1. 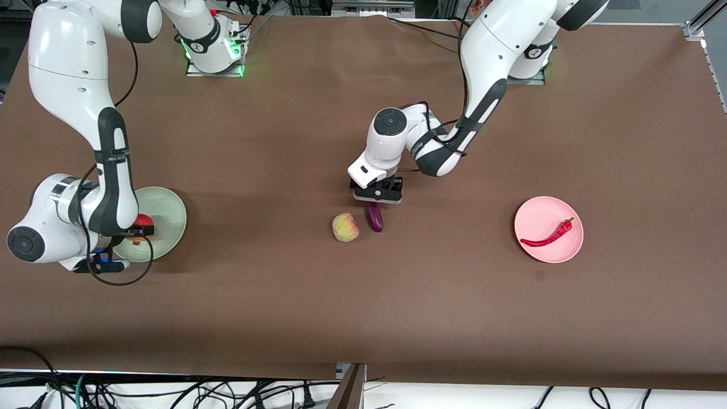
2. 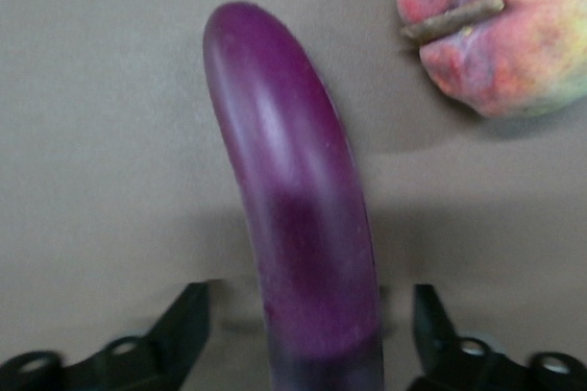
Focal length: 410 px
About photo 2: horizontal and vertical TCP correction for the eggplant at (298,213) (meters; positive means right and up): [-0.001, +0.046]
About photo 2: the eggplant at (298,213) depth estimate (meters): 0.121
